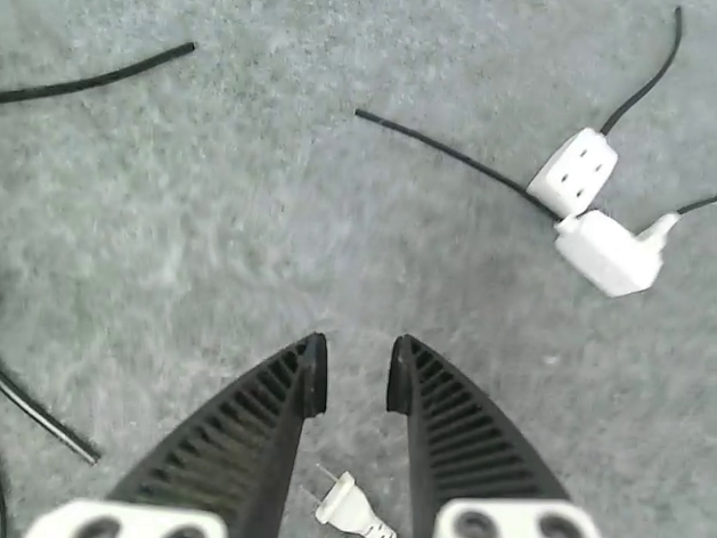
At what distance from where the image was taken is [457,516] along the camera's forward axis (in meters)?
0.071

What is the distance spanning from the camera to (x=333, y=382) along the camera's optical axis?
0.256 metres

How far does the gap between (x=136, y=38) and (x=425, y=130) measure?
156 millimetres

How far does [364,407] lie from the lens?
0.257 meters

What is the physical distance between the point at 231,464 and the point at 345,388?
0.574ft

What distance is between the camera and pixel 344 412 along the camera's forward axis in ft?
0.836

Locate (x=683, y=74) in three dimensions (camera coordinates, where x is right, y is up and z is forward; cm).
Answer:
(21.4, 12.8, 33.5)

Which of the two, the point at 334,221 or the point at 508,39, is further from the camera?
the point at 508,39

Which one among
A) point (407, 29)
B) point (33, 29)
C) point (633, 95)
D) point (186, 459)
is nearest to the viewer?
point (186, 459)

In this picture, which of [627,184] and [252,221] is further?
[627,184]

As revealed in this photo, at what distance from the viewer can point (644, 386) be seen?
29.4cm

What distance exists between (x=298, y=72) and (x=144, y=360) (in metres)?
0.166

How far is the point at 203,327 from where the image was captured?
0.246 meters

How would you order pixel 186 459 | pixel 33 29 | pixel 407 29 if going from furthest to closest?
pixel 407 29 > pixel 33 29 > pixel 186 459

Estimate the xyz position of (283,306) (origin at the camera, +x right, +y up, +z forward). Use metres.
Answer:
(-0.037, -0.018, 0.256)

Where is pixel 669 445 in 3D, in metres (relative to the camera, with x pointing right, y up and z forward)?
(0.178, -0.101, 0.292)

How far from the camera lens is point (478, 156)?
293 mm

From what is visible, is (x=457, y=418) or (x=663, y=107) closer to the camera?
(x=457, y=418)

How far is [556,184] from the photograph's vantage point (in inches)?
11.11

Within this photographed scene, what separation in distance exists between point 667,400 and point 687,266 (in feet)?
0.273

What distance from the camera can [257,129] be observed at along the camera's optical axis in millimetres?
267

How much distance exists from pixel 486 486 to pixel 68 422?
0.691 ft

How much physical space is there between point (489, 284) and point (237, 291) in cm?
13.5
